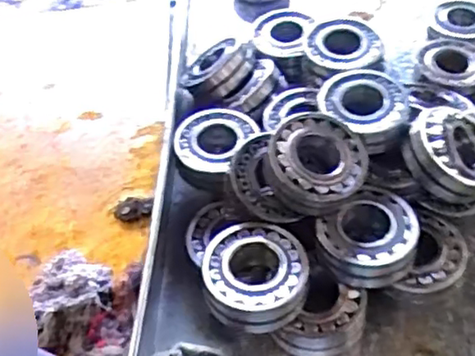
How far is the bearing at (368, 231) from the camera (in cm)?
68.5
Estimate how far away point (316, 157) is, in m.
0.681
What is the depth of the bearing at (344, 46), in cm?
83.3
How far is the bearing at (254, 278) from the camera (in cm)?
65.8
